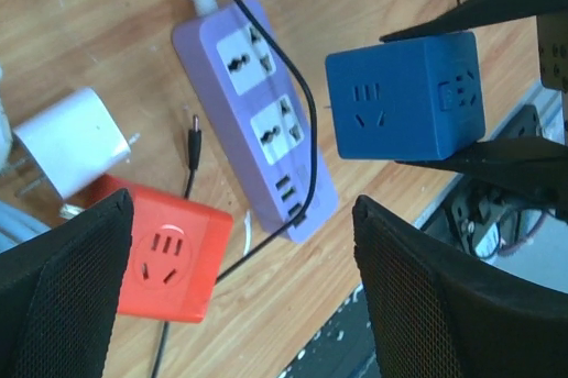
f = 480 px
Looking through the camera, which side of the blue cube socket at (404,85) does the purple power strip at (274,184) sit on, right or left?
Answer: Left.
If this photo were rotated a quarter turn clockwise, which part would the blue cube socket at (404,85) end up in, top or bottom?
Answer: Bottom.
